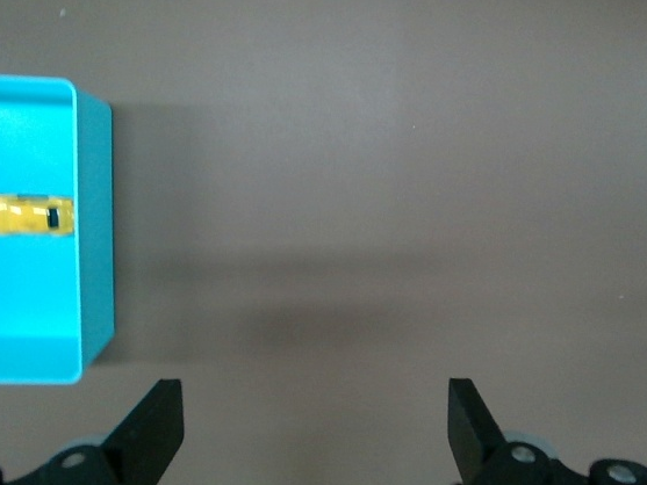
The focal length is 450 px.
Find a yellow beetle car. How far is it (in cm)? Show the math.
Position in the image: (20, 214)
Edge pixels: (30, 195), (30, 233)
Size in the image = 233 - 195 = 38 px
Physical size ~ 4.5 cm
Depth = focal length * physical size / size in the image = 450 * 4.5 / 38 = 53.3 cm
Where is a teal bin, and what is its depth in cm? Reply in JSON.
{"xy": [41, 132], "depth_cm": 52.7}
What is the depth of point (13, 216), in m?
0.497
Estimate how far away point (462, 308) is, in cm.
59.8
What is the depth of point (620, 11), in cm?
55.5
